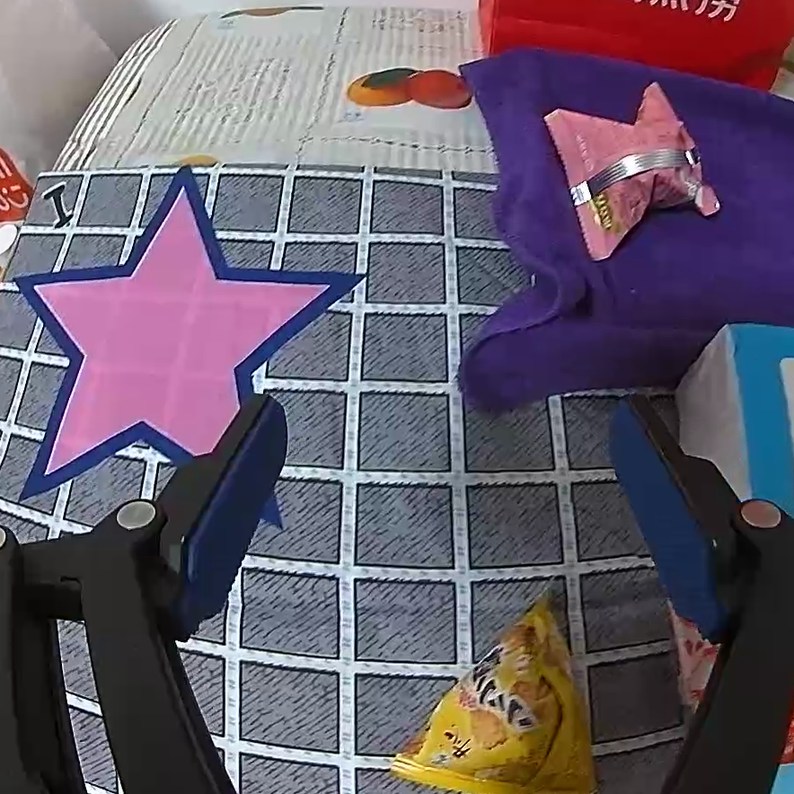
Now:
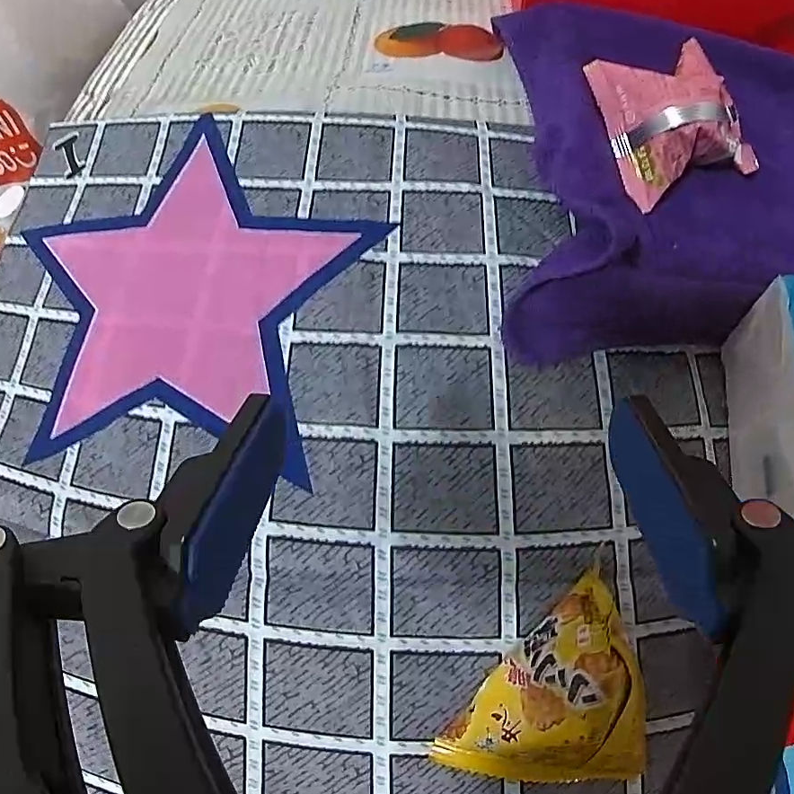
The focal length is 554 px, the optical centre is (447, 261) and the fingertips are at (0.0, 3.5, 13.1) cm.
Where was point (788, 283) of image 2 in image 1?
[733, 332]
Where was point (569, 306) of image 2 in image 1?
[521, 356]
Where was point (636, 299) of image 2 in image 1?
[585, 349]
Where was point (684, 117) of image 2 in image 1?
[642, 164]
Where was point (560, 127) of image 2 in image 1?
[521, 176]
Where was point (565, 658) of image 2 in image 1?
[503, 684]
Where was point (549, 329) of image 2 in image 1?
[503, 377]
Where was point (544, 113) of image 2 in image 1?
[508, 162]
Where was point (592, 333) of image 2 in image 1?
[545, 380]
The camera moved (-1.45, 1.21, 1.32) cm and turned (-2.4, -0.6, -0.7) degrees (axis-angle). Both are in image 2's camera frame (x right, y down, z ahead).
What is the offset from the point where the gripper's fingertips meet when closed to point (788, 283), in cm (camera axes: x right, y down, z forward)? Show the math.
Same point in image 1: (733, 332)
Lens distortion: too large to triangulate
Estimated depth ≈ 17.5 cm
Right of the camera ≈ 12.5 cm
Down from the camera ≈ 0.8 cm
Offset = (right, down, depth) − fingertips = (12.5, 0.8, 17.5) − (0.0, 3.5, 13.1) = (12.5, -2.7, 4.4) cm
Would the fingertips close on that exact spot? no
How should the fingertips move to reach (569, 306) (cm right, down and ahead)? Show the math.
Same point in image 1: (521, 356)
Lens distortion: small
Without the rotation = (521, 356) rotated by (2.4, 0.6, 0.7) degrees = (525, 333)
Disparity in x = 525 − 569 = -44 px
Pixels from centre = 525 − 447 = 78 px
Depth = (focal length × move right − pixels from centre × move ahead) ÷ disparity = (554 × (-1.45) − 78 × 1.32) ÷ (-44) = (-803.3 − 102.96) ÷ (-44) = -906.26 ÷ (-44) = 20.6 cm
Right of the camera = (x − centre x) × depth ÷ focal length = (569 − 447) × 20.6 ÷ 554 = 4.5 cm
Down from the camera = (y − centre y) × depth ÷ focal length = (306 − 261) × 20.6 ÷ 554 = 1.7 cm
Offset = (right, down, depth) − fingertips = (4.5, 1.7, 20.6) − (0.0, 3.5, 13.1) = (4.5, -1.8, 7.5) cm
Would the fingertips close on that exact spot? no
